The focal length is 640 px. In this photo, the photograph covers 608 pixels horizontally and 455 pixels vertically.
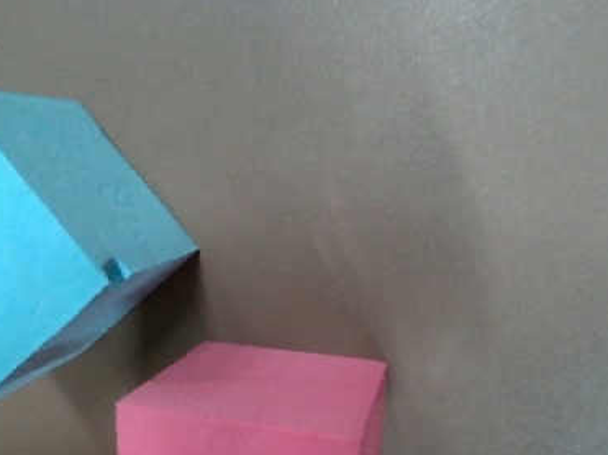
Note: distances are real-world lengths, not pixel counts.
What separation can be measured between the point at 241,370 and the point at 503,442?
8.3 cm

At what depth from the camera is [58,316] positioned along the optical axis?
15.0 centimetres

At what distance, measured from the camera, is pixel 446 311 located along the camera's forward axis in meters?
0.19

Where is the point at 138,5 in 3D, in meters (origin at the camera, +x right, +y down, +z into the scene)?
(-0.050, -0.067, 0.198)

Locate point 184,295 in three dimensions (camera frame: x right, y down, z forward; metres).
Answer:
(-0.039, 0.022, 0.205)

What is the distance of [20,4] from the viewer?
8.11 inches

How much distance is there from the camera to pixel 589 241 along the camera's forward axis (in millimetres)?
178

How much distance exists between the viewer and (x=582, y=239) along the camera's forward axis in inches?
7.01

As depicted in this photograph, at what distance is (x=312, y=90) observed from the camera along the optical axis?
190mm

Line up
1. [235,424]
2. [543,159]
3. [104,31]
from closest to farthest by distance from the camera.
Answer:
1. [235,424]
2. [543,159]
3. [104,31]

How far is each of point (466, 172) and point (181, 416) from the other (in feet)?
0.34

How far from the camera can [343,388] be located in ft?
0.55

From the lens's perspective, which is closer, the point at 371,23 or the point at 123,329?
the point at 371,23

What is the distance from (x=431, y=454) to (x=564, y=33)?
12.6 cm

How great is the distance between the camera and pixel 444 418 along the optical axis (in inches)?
7.51

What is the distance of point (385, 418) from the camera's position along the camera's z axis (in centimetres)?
19.5

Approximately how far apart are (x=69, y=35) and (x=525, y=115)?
0.14 meters

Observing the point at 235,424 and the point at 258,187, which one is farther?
the point at 258,187

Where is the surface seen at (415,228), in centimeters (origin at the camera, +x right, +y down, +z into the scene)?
(3.2, 0.1, 18.7)

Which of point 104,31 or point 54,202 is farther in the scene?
point 104,31

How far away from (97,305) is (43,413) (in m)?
0.09

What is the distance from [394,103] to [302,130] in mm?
27

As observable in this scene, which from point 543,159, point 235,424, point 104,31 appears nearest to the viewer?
point 235,424
